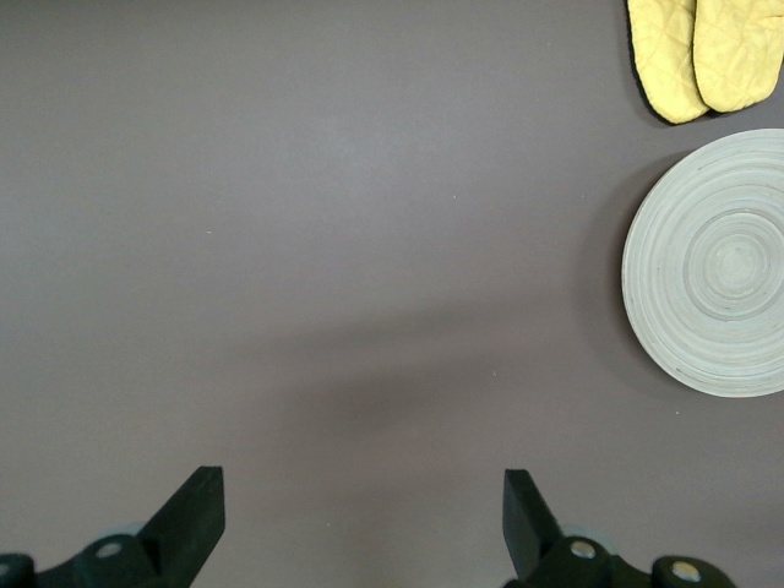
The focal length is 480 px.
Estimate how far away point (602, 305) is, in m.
0.557
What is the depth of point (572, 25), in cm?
50.6
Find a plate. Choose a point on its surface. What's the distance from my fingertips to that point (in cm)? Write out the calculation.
Where the fingertips would meet: pixel (366, 478), depth ≈ 16.4 cm
Plate: pixel (703, 251), depth ≈ 53.9 cm
Forward = object depth − fingertip depth = 53.9 − 16.4 = 37.5 cm
Right of the fingertips ≈ 36.3 cm
Down from the fingertips ≈ -11.7 cm
Total distance = √(forward² + right² + down²) = √(37.5² + 36.3² + (-11.7)²) = 53.5 cm
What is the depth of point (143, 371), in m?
0.556
